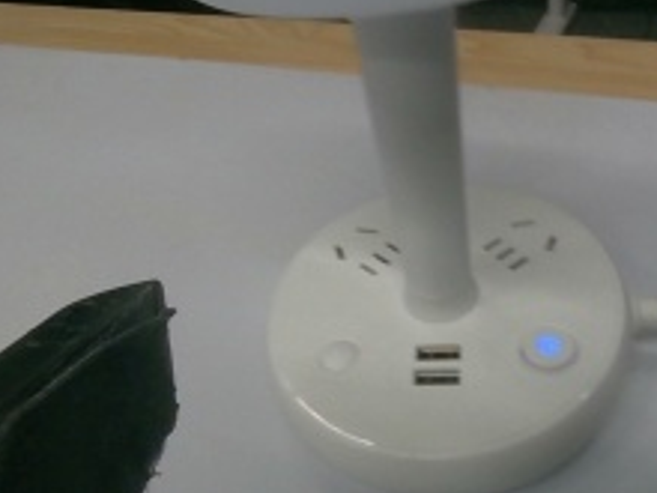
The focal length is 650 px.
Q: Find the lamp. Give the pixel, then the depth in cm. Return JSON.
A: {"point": [455, 348], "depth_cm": 19.2}
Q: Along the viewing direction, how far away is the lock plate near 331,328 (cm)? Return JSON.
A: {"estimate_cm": null}
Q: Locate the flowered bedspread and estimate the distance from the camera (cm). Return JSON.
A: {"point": null, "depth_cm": null}
